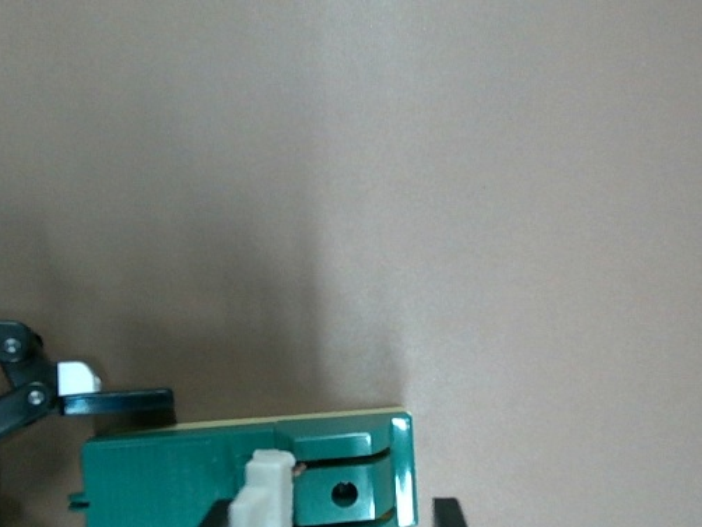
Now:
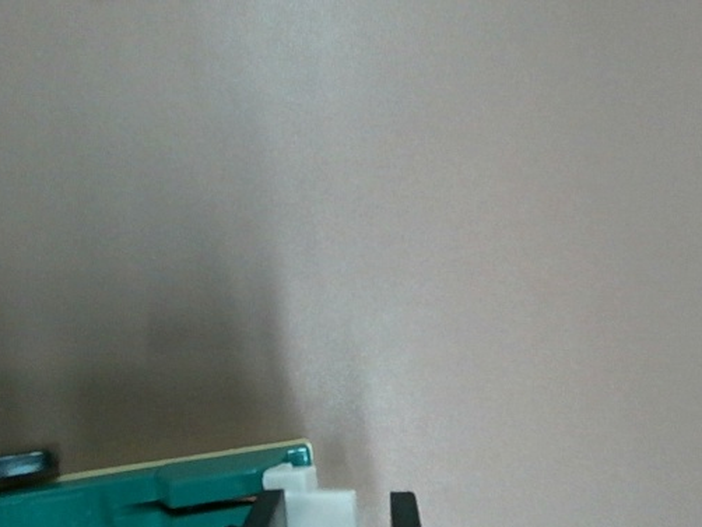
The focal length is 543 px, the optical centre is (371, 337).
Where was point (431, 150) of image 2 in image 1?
[541, 137]
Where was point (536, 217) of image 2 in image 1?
[639, 209]
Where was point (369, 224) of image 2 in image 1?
[476, 207]
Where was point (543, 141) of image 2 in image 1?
[653, 133]
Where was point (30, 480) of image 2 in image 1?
[155, 425]
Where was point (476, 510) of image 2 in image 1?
[555, 489]
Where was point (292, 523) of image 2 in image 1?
[402, 485]
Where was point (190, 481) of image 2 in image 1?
[310, 439]
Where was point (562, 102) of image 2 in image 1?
[677, 93]
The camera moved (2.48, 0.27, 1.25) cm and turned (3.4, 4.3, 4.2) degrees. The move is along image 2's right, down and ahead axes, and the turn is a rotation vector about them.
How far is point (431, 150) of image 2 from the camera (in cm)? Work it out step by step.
Match in image 1: (541, 137)
Lens distortion: small
Corrected for the turn = (541, 137) rotated by (-3.4, -4.3, -4.2) degrees = (481, 166)
Parallax in x = 481 − 431 = 50 px
Pixels from centre = 481 − 371 = 110 px
Depth = (focal length × move right − pixels from centre × move ahead) ÷ parallax = (543 × 2.48 − 110 × 1.25) ÷ 50 = (1346.64 − 137.5) ÷ 50 = 1209.14 ÷ 50 = 24.2 cm
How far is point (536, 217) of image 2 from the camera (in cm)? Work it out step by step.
Match in image 1: (639, 209)
Lens distortion: small
Corrected for the turn = (639, 209) rotated by (-3.4, -4.3, -4.2) degrees = (579, 229)
Parallax in x = 579 − 536 = 43 px
Pixels from centre = 579 − 371 = 208 px
Depth = (focal length × move right − pixels from centre × move ahead) ÷ parallax = (543 × 2.48 − 208 × 1.25) ÷ 43 = (1346.64 − 260) ÷ 43 = 1086.64 ÷ 43 = 25.3 cm
